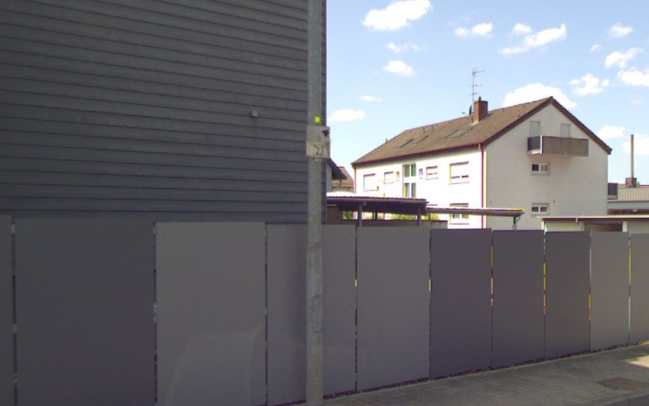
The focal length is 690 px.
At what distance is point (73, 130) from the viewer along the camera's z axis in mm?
7718

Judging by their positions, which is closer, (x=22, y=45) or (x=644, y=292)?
(x=22, y=45)

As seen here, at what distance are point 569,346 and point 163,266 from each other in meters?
5.00

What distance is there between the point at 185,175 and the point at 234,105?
105 cm

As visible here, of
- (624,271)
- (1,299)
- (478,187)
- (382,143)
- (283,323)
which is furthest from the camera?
(382,143)

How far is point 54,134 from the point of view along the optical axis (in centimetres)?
761

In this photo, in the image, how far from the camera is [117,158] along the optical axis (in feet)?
26.1

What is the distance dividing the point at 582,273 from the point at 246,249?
448 centimetres

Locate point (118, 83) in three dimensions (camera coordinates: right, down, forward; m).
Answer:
(-2.24, -1.27, 8.00)

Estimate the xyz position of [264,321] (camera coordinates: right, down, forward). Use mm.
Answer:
(-469, 909, 5575)

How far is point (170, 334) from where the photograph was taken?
512 cm

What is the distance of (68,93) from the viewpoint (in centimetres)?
773

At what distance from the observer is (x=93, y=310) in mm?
4827

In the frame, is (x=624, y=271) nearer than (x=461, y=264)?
No

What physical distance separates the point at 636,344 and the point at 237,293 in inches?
227

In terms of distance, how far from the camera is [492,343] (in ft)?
23.2

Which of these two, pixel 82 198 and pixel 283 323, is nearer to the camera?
pixel 283 323

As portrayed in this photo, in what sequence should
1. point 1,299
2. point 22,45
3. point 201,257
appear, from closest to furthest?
point 1,299
point 201,257
point 22,45

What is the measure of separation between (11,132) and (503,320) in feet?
17.6

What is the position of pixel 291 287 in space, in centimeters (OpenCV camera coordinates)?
(-26, 67, 572)

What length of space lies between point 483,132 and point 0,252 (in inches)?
1767

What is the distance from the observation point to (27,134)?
7480 millimetres

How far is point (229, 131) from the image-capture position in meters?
8.70
